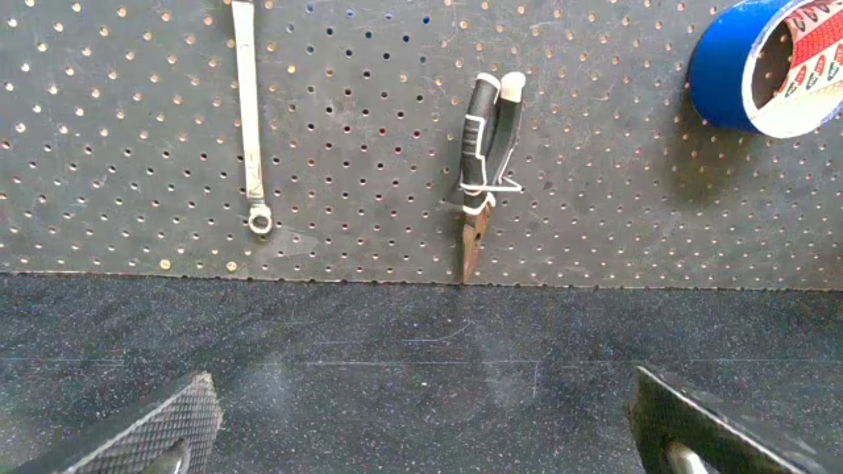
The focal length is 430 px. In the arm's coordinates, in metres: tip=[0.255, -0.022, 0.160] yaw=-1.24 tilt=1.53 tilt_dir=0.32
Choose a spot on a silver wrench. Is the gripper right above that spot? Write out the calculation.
Silver wrench: at (246, 105)
Where the gripper would land: below the picture
Error right in the picture ≈ -0.130 m
Error up in the picture ≈ 0.228 m
Picture right, in the arm's axes = (cos(yaw), sin(yaw)) = (cos(-1.24), sin(-1.24)) = (0.325, -0.946)
Picture up, in the arm's axes = (-sin(yaw), cos(yaw)) = (0.946, 0.325)
Move = error right × picture right + error up × picture up = -0.130 × (0.325, -0.946) + 0.228 × (0.946, 0.325) = (0.173, 0.197) m
Target = tip + move = (0.255, -0.022) + (0.173, 0.197) = (0.428, 0.175) m
Distance to move = √(0.173² + 0.197²) = 0.262 m
Lined up (within 0.02 m)? 0.262 ≥ 0.02, so no
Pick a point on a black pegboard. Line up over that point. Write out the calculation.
Black pegboard: at (370, 158)
Where the gripper would land: below the picture
Error right in the picture ≈ -0.044 m
Error up in the picture ≈ 0.242 m
Picture right, in the arm's axes = (cos(yaw), sin(yaw)) = (cos(-1.24), sin(-1.24)) = (0.325, -0.946)
Picture up, in the arm's axes = (-sin(yaw), cos(yaw)) = (0.946, 0.325)
Move = error right × picture right + error up × picture up = -0.044 × (0.325, -0.946) + 0.242 × (0.946, 0.325) = (0.215, 0.120) m
Target = tip + move = (0.255, -0.022) + (0.215, 0.120) = (0.470, 0.098) m
Distance to move = √(0.215² + 0.120²) = 0.246 m
Lined up before moving (within 0.02 m)? 0.246 ≥ 0.02, so no
